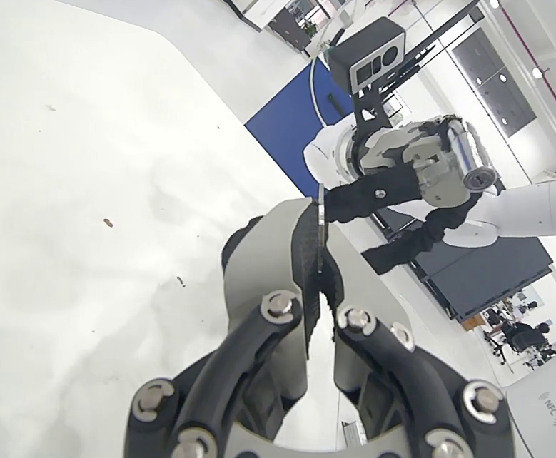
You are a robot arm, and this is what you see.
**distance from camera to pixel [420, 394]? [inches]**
2.6

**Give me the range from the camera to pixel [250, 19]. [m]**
4.927

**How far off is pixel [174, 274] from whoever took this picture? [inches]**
13.1

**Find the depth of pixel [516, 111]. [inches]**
213.8

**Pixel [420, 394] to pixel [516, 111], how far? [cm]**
708.9

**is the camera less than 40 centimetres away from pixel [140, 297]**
yes

